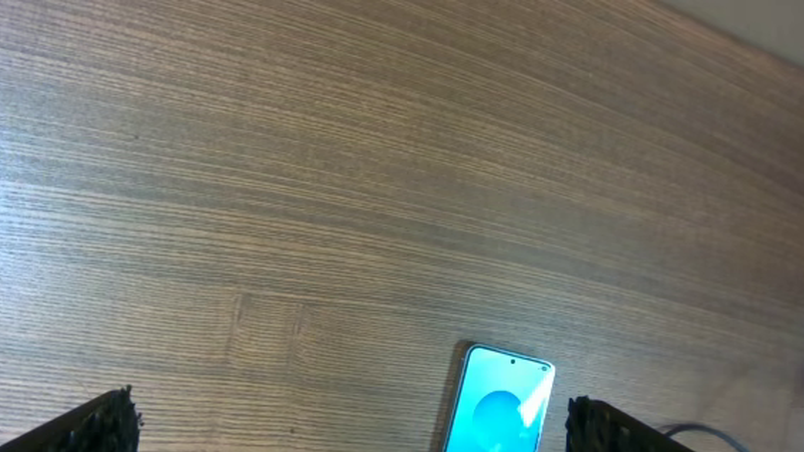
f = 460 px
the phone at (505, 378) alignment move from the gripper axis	right 98 mm, then down 140 mm
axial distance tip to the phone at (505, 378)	174 mm
